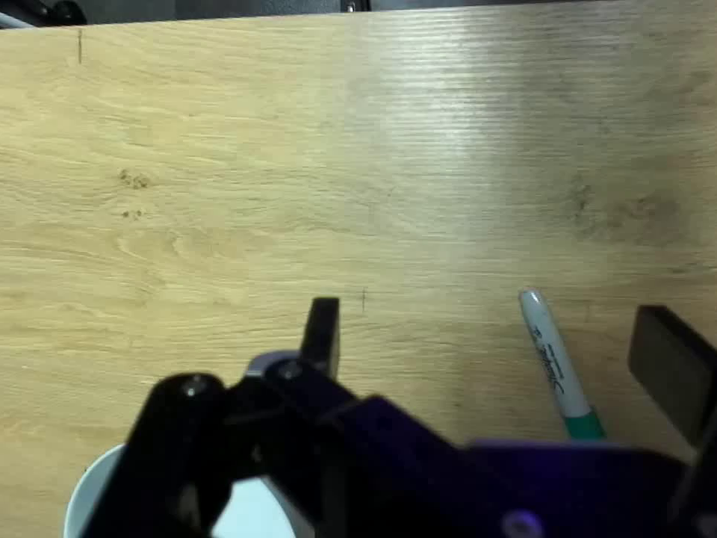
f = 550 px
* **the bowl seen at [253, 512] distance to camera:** 42.4 cm
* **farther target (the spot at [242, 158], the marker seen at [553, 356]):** The spot at [242, 158]
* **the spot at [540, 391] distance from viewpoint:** 37.0 cm
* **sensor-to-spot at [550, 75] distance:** 35.2 cm
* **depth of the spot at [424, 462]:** 8.3 cm
